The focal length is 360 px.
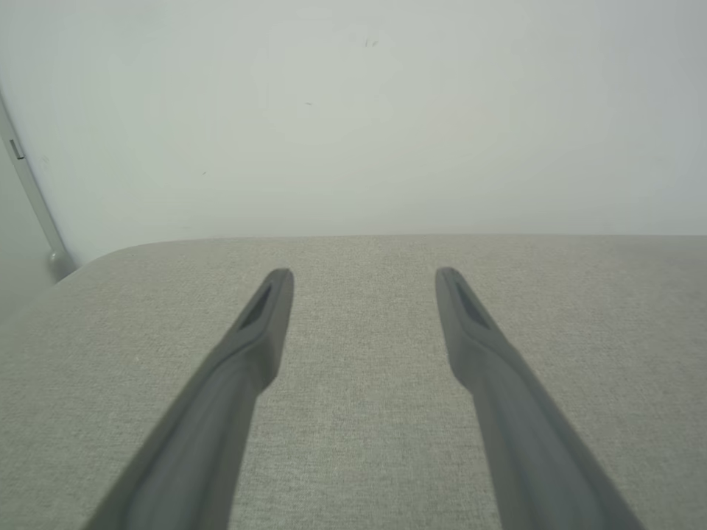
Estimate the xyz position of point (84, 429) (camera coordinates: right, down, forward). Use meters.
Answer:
(-0.182, 0.112, 0.251)

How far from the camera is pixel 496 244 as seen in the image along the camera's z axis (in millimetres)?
461

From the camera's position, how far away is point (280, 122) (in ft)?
2.071

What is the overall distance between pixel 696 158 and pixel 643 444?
0.679 metres

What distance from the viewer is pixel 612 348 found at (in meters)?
0.279

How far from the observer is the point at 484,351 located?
2.89 inches

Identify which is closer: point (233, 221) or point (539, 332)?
point (539, 332)

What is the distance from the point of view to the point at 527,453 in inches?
2.27

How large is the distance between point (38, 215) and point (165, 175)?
0.922 ft

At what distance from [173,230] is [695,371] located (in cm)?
82.1

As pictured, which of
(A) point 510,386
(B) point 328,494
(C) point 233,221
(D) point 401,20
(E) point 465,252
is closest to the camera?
(A) point 510,386

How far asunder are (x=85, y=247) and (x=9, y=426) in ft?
2.127

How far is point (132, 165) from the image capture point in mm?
690

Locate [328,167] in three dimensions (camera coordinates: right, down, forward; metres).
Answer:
(-0.045, -0.181, 0.663)

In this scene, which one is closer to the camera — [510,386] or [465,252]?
[510,386]

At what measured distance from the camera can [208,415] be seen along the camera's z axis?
0.068 meters

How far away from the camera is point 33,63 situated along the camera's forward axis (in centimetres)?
60.9

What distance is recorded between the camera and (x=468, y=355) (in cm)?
7.8

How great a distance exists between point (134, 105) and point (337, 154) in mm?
364

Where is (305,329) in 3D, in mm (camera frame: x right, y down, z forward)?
(-42, 57, 323)

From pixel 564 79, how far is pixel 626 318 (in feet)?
1.484

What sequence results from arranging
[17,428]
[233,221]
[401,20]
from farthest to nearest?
[233,221] > [401,20] > [17,428]

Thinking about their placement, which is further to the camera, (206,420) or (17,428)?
(17,428)
